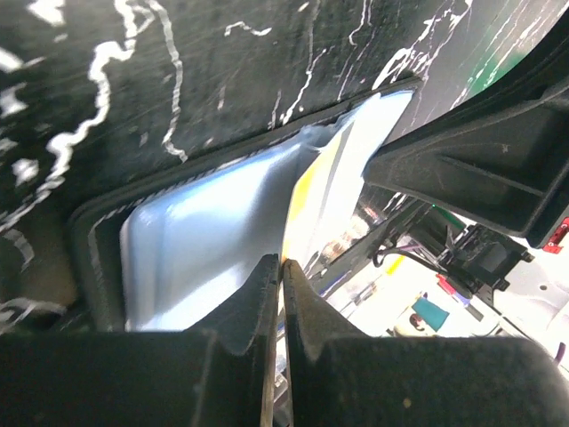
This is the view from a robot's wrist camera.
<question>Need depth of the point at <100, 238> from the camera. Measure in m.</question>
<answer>Roughly 0.092 meters from the viewpoint.</answer>
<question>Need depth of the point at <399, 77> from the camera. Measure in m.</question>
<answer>Roughly 0.165 meters from the viewpoint.</answer>
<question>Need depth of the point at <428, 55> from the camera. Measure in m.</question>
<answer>Roughly 0.170 meters from the viewpoint.</answer>
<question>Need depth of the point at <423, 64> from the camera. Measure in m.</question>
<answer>Roughly 0.174 meters from the viewpoint.</answer>
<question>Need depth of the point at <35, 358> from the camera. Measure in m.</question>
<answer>Roughly 0.032 meters from the viewpoint.</answer>
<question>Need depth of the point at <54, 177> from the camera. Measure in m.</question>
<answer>Roughly 0.074 meters from the viewpoint.</answer>
